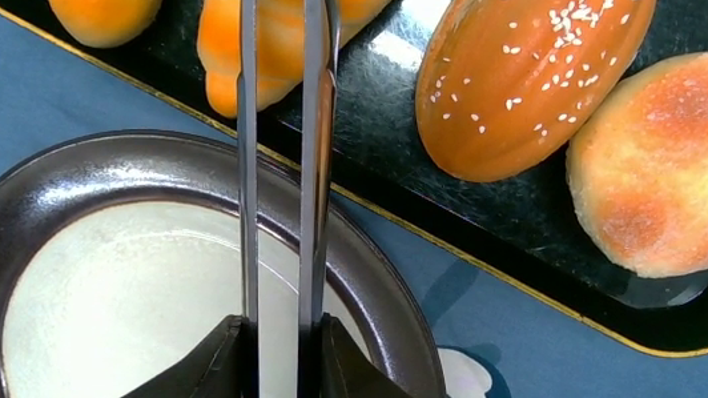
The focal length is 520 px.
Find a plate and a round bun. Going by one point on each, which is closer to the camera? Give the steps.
Plate: pixel (89, 268), depth ≈ 22.4 cm
Round bun: pixel (648, 159), depth ≈ 14.6 cm
Compare the depths: 14.6 < 22.4
Closer: round bun
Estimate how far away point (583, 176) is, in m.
0.156
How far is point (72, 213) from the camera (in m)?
0.209
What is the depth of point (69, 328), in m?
0.236
